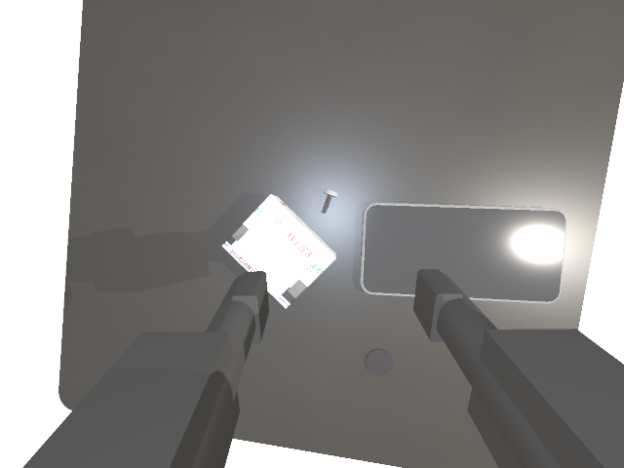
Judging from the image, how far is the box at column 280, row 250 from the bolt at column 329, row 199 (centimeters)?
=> The Euclidean distance from the box at column 280, row 250 to the bolt at column 329, row 199 measures 5.8 centimeters.
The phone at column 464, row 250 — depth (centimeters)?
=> The estimated depth of the phone at column 464, row 250 from the camera is 22.8 centimeters.
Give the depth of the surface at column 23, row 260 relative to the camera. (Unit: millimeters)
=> The distance between the lens and the surface at column 23, row 260 is 265 millimeters.
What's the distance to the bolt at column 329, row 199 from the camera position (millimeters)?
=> The camera sees the bolt at column 329, row 199 at a depth of 234 millimeters.
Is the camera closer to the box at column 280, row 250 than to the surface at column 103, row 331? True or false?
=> true
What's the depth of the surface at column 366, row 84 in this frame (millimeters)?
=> The distance from the camera to the surface at column 366, row 84 is 234 millimeters.
